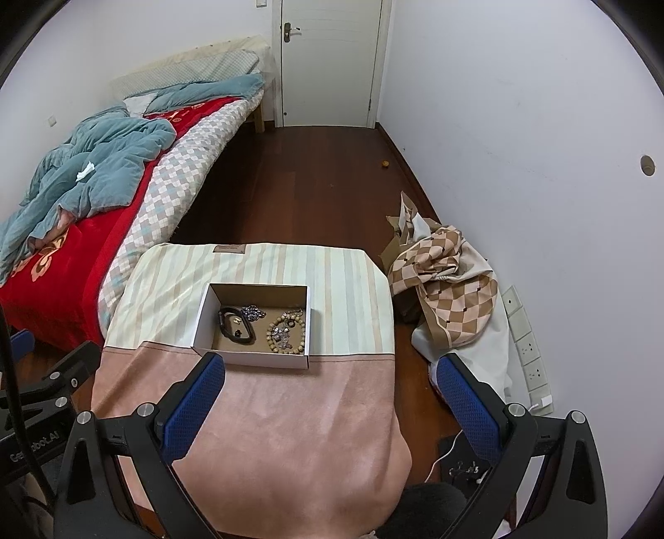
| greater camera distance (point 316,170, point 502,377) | Point 316,170 |
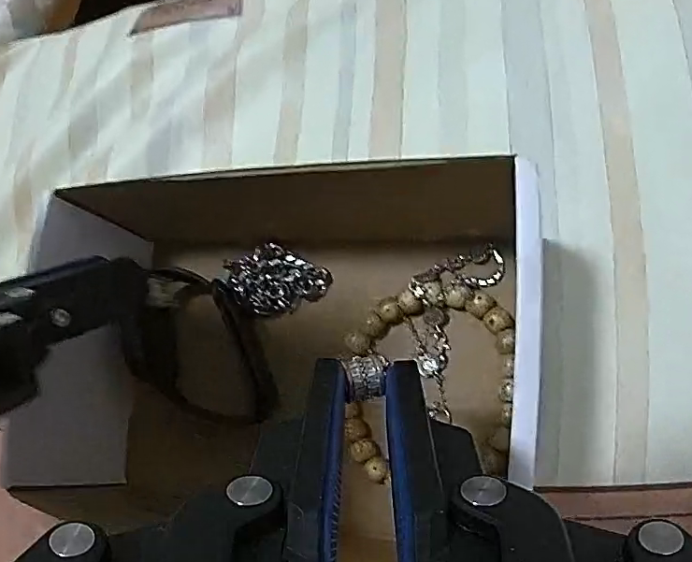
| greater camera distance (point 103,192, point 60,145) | Point 60,145 |
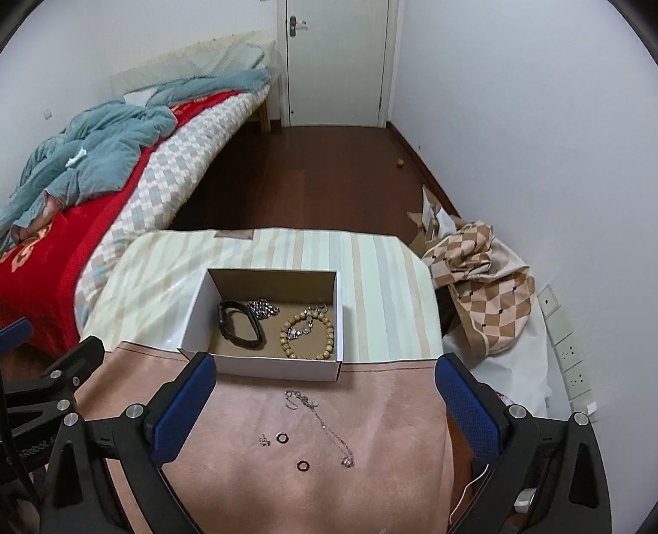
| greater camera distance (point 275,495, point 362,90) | Point 362,90 |
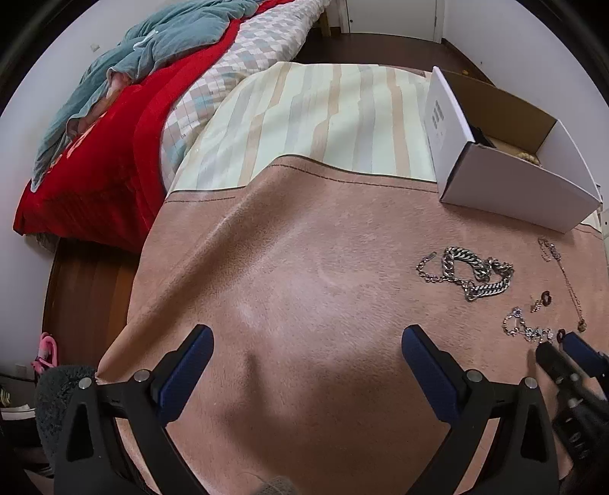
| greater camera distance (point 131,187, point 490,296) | Point 131,187 |
